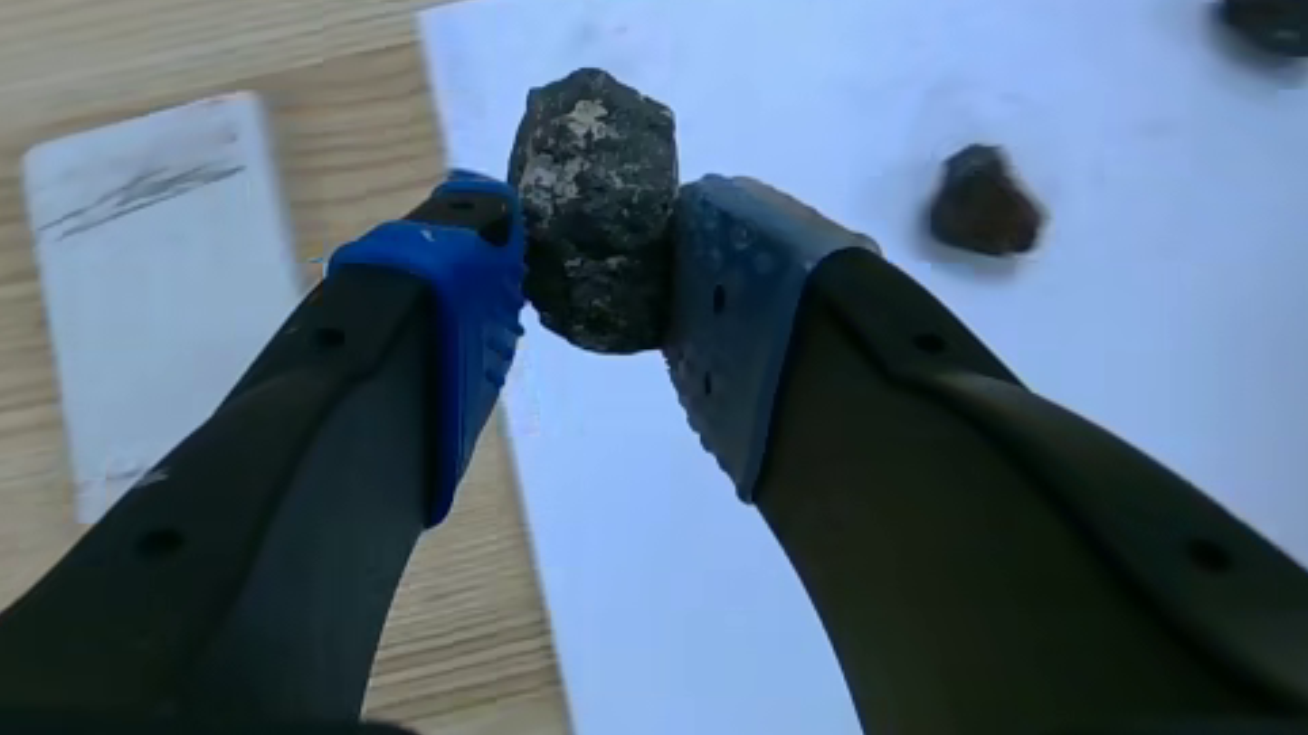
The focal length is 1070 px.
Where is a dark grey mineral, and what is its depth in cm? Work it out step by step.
Position in the image: (595, 145)
Edge pixels: (592, 69), (592, 348)
Apparent span = 348 − 69 = 279 px
Physical span ≈ 3.8 cm
Distance from the camera = focal length × physical span / apparent span = 1070 × 3.8 / 279 = 14.6 cm
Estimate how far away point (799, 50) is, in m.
0.273
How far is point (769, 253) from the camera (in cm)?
11.7
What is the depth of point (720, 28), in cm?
27.6
